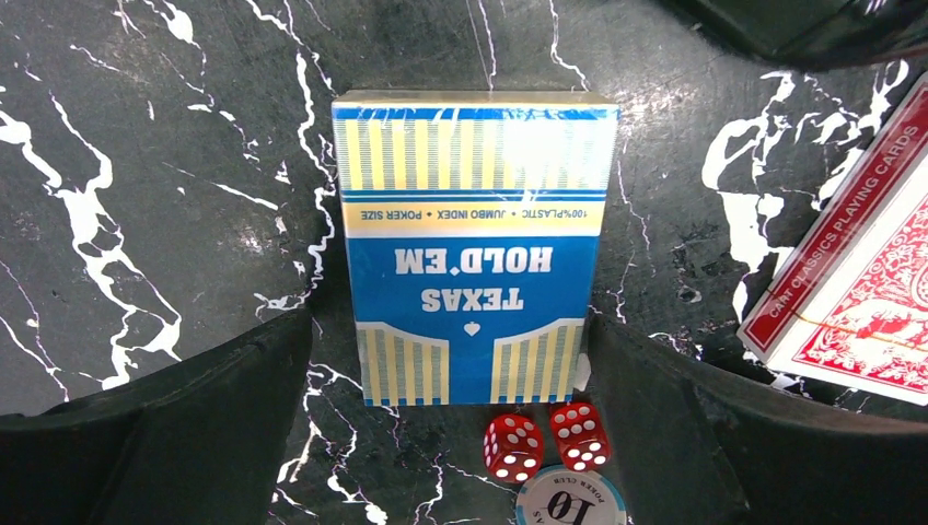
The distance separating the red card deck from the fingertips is 4.6 inches.
